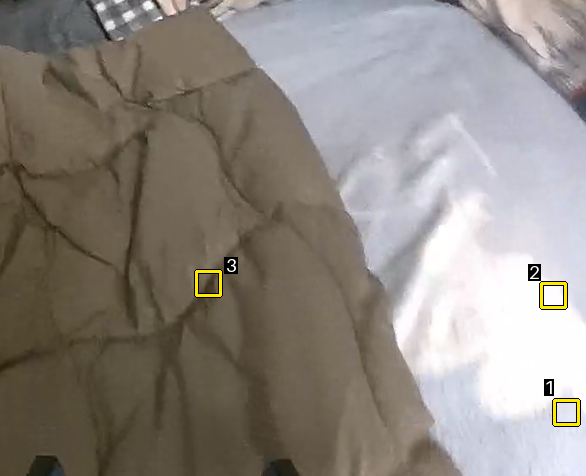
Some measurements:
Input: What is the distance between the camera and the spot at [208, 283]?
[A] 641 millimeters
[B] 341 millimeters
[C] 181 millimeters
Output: C
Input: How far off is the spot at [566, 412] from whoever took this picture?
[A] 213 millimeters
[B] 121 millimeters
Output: A
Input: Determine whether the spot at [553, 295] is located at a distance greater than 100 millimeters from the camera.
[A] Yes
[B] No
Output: A
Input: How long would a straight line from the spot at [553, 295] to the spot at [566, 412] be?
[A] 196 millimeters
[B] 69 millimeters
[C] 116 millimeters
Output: B
